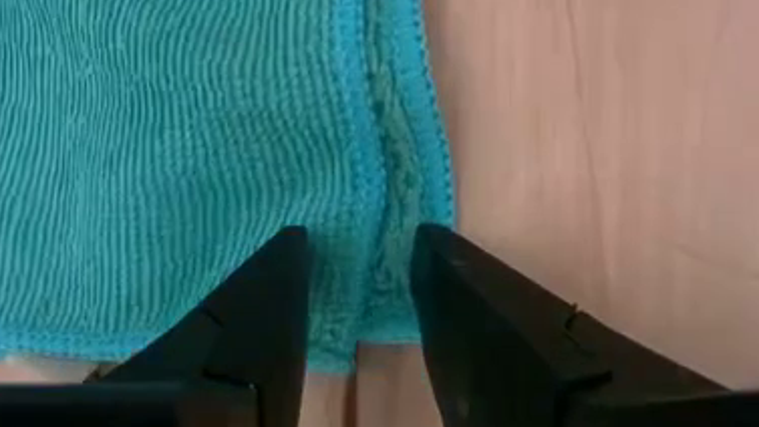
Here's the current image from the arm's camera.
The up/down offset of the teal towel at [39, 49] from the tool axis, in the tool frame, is 2.8cm up.
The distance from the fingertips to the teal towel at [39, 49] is 8.7cm.
